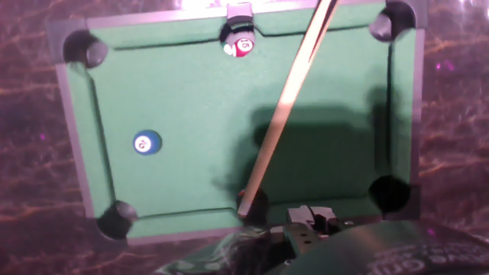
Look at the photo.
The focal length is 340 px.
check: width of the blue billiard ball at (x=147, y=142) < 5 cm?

yes

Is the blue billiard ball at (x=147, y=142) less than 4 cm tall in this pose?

yes

